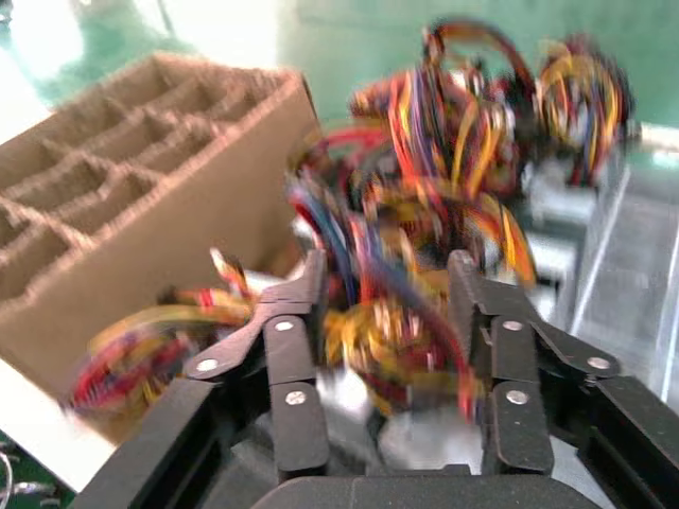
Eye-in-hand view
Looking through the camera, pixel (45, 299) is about 34.5 cm away.
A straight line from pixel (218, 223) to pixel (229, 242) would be 2.5 cm long.
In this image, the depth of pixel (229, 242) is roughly 47.2 cm.
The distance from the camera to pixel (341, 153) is 44.3 cm.
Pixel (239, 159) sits 46.2 cm from the camera.
